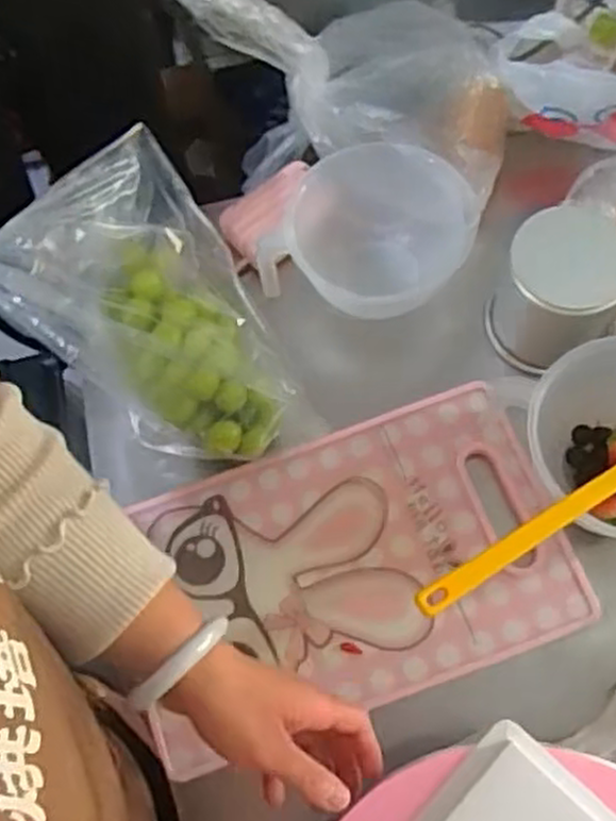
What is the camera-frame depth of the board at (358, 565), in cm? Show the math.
Edge pixels: (205, 615), (545, 488)
True size across the line of sight: about 29.5 cm
Size in the image = sqrt((545 - 205)^2 + (615 - 488)^2) = 363 px
Focal length: about 810 px
Depth = focal length * true size / size in the image = 810 * 29.5 / 363 = 65.8 cm
